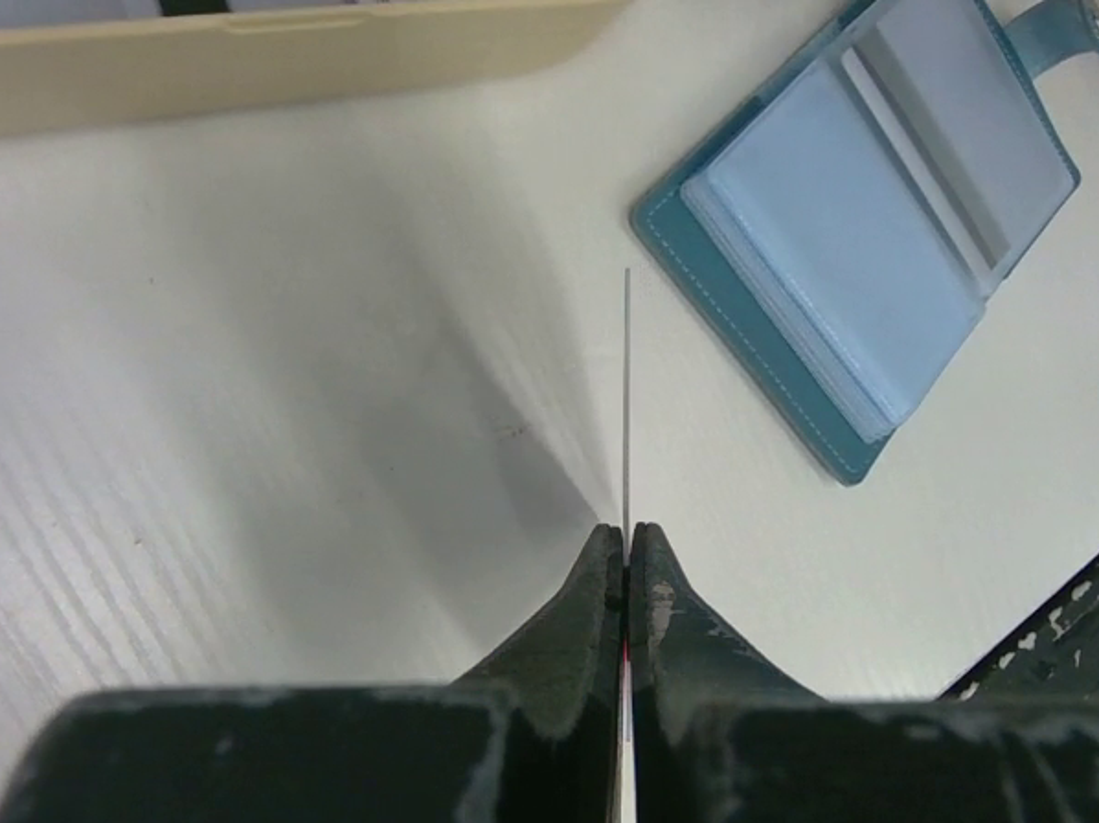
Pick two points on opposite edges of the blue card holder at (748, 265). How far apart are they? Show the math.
Physical span ≈ 9.7 cm
Edges: (791, 60), (997, 280)
Span in pixels = √((997 − 791)² + (280 − 60)²) = 301 px
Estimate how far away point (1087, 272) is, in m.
0.30
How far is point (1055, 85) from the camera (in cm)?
28.9
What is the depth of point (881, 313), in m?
0.23
